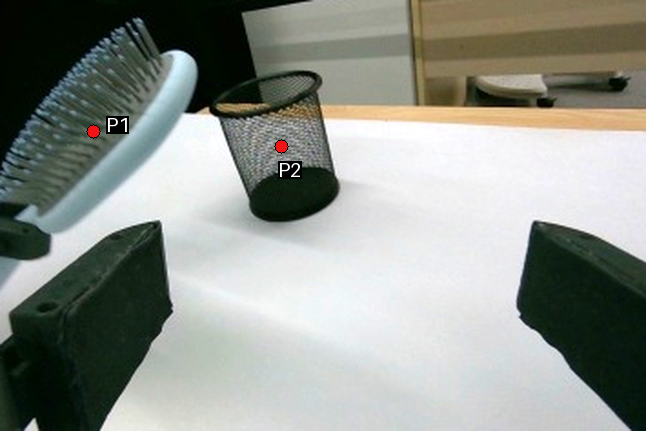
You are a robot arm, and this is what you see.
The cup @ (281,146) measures 0.07 m across.
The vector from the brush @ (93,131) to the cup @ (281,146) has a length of 0.14 m.
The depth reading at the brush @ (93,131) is 0.17 m.
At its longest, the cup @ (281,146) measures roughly 0.13 m.
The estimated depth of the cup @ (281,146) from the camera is 0.29 m.
